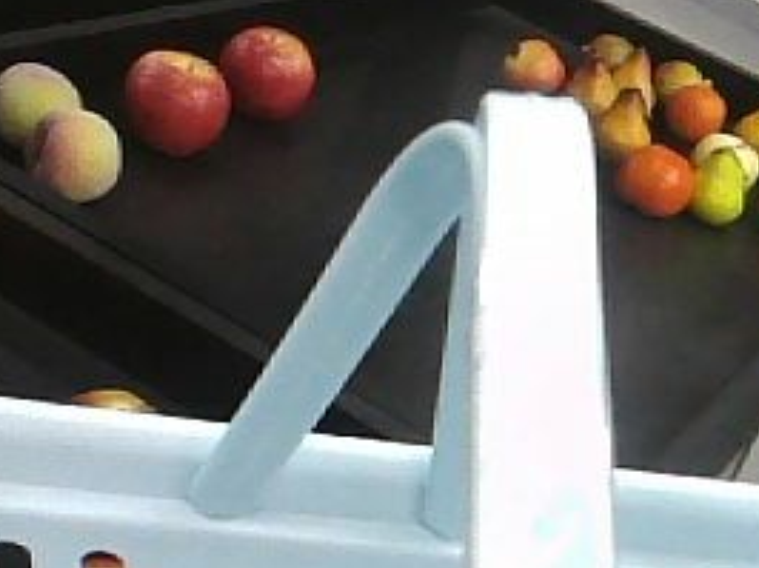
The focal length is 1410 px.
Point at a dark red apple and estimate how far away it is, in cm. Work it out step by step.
Location: (266, 64)
Opposite edges: (268, 27), (268, 118)
Apparent size = 118 − 27 = 91 px
Physical size ≈ 9.2 cm
Depth = focal length × physical size ÷ apparent size = 1410 × 9.2 ÷ 91 = 142.5 cm
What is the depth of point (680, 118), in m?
1.792
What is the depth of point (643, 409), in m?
1.202
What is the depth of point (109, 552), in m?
0.256
